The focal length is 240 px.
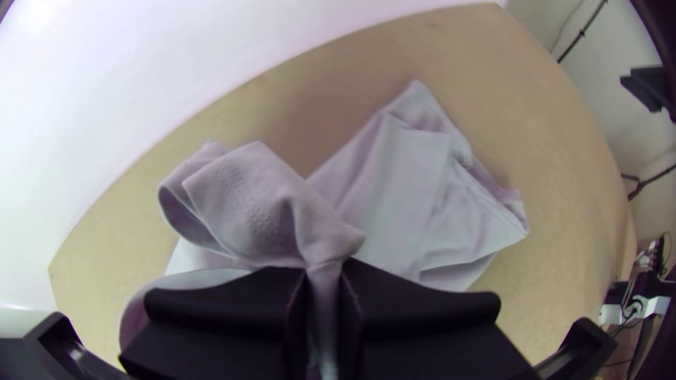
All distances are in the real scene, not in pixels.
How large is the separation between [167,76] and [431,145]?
12.18 inches

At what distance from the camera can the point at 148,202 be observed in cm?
25.3

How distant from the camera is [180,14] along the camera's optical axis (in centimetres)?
16.4

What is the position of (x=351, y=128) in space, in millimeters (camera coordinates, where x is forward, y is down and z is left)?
(262, -71, -31)

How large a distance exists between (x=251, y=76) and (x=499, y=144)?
0.339 metres

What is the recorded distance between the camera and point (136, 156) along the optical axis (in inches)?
10.65

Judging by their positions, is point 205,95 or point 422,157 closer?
point 422,157

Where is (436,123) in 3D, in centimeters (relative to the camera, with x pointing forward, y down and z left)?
(24.9, -8.0, -13.0)

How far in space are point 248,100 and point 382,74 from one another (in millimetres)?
173

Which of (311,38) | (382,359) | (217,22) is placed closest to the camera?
(382,359)

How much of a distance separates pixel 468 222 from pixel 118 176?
1.492ft

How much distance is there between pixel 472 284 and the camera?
20.9cm

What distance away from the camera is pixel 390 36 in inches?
11.64

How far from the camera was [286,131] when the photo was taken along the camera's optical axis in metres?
0.264

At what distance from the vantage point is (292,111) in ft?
0.887

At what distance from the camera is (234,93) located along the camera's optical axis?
0.283 metres

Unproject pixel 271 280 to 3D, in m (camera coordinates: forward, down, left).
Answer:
(0.067, 0.026, 0.015)

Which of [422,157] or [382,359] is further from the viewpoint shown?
[422,157]

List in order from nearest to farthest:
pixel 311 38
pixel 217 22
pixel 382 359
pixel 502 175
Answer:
pixel 382 359 → pixel 217 22 → pixel 502 175 → pixel 311 38

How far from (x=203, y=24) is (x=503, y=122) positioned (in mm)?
393

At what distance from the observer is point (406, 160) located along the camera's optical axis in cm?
23.3

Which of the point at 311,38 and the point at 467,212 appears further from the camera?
the point at 311,38

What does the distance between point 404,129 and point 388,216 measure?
0.099 metres
